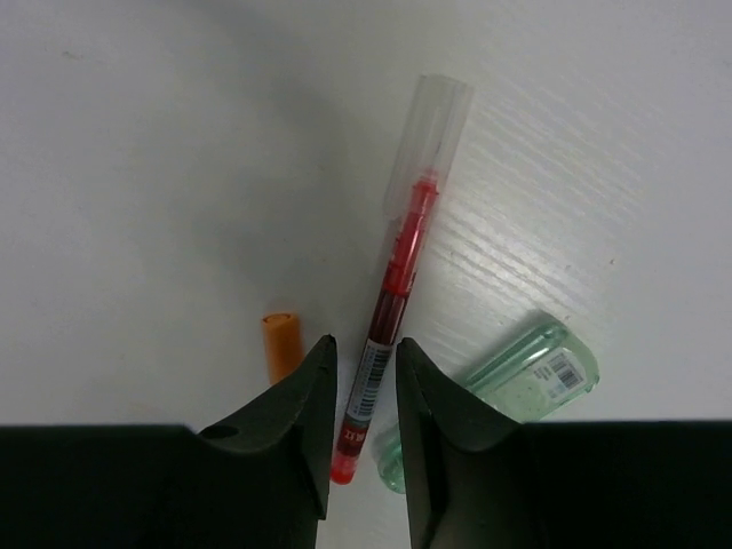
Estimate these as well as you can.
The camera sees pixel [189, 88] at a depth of 13.7 centimetres.
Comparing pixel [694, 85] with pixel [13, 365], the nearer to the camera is pixel [694, 85].
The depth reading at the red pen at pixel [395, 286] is 14.7 centimetres.
